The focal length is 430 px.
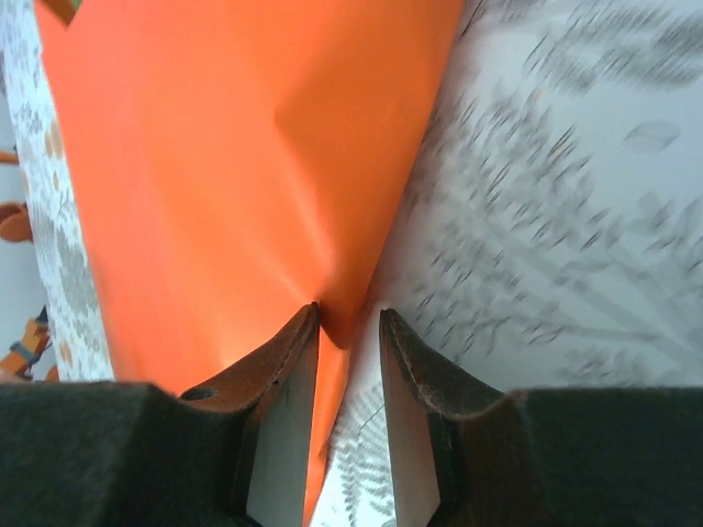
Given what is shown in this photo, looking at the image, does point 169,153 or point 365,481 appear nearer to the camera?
point 365,481

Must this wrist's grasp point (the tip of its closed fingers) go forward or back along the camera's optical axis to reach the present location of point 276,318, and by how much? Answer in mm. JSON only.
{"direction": "forward", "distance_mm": 31}

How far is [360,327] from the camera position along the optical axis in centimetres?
16.2

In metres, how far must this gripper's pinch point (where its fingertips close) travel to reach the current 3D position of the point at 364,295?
0.011

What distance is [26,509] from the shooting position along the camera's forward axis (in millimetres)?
29

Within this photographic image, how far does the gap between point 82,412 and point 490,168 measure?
10.7 cm

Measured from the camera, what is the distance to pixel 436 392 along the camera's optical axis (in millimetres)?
77

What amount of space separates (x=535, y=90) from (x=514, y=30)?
16mm

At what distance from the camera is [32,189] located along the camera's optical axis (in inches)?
21.80

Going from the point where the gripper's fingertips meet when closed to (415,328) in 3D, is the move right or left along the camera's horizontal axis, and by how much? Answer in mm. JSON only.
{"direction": "right", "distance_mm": 22}

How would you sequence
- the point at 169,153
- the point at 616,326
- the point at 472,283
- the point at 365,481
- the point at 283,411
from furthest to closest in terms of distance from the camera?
the point at 169,153 > the point at 365,481 > the point at 472,283 > the point at 616,326 > the point at 283,411

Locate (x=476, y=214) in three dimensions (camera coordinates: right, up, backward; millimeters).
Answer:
(34, 13, -120)

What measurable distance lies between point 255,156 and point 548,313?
11.2cm

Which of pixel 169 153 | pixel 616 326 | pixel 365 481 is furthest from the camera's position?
pixel 169 153

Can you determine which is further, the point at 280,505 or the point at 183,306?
the point at 183,306

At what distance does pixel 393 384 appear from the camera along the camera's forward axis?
9.6 centimetres

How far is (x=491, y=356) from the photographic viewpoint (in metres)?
0.125

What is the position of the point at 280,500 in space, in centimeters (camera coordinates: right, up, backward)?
(-1.3, -4.2, -7.6)

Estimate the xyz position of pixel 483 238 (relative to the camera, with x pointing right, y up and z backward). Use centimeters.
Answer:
(3.6, 0.6, -12.0)

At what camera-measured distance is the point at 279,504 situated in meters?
0.077

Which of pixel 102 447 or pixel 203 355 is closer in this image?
pixel 102 447

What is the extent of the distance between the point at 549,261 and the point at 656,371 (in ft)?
0.109

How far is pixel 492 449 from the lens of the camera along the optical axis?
0.040m

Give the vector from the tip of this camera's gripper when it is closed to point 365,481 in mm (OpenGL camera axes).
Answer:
(6, -71, -27)

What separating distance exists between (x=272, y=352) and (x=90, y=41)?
0.734 feet

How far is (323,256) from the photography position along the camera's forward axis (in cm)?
14.5

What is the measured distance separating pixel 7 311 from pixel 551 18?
82.3 cm
